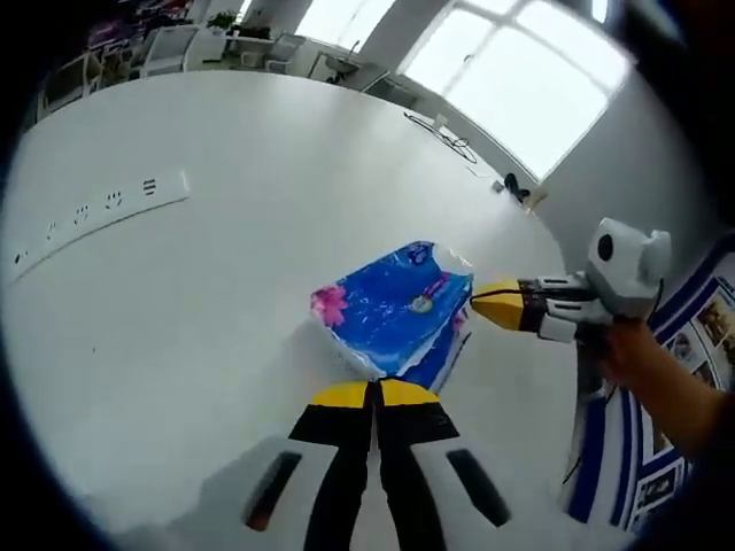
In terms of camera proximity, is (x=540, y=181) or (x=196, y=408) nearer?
(x=196, y=408)

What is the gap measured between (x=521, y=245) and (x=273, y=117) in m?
0.664

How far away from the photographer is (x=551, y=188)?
143.7 cm

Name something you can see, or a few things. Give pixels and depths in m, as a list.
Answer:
- soft blue plastic tissue pack [395, 308]: 0.156 m
- white tabletop [208, 299]: 0.134 m

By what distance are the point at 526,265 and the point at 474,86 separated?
2004mm

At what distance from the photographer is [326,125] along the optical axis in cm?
39.8

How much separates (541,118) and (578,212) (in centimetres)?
82.2

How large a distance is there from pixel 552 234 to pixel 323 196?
78.72 inches

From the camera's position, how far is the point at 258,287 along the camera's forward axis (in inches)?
6.32

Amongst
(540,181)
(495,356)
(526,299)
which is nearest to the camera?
(526,299)

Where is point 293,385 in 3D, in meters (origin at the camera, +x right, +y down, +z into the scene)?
(-0.051, 0.070, 0.134)

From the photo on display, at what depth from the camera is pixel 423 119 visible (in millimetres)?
1097

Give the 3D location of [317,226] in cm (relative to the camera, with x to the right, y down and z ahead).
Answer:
(-5.5, -4.5, 22.6)

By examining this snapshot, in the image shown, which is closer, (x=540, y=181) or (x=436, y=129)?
(x=436, y=129)

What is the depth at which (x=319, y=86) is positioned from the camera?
24.27 inches

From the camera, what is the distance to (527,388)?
9.61 inches

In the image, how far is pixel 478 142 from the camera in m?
1.725

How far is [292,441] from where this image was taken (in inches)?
2.44
